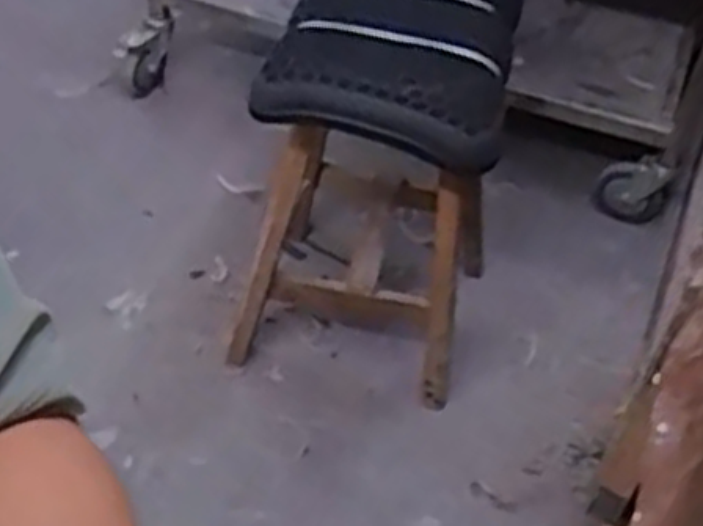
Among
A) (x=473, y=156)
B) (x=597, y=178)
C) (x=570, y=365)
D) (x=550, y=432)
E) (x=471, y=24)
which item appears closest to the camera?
(x=473, y=156)

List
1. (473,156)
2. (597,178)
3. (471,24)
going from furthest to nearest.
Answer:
(597,178) → (471,24) → (473,156)

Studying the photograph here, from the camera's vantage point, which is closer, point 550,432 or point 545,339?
point 550,432

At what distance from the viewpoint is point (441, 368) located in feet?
4.567

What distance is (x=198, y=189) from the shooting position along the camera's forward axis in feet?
5.642

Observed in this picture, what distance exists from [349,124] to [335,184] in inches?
22.11

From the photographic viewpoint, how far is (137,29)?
1.826 meters

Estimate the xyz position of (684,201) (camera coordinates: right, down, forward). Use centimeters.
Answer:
(48.2, -8.8, 161.5)

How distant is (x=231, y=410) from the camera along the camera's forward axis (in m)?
1.353

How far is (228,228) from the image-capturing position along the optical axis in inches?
65.27

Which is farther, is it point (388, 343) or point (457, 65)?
point (388, 343)

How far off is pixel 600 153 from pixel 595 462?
56.2cm

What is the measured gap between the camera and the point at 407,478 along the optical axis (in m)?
1.293

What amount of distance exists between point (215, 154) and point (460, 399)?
622 mm

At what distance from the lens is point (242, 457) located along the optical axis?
1.315m

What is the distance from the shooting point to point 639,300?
1553mm

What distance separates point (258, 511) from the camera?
4.017 feet

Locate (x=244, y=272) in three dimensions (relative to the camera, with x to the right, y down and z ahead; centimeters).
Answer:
(-14.9, 1.3, 151.6)

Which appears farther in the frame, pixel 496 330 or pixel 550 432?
pixel 496 330

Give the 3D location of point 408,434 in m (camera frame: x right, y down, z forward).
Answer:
(0.069, 0.208, 1.334)

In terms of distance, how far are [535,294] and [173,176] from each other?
1.973 feet

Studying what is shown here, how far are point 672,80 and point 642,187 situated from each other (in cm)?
21.8

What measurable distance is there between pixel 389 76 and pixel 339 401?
45.9 cm
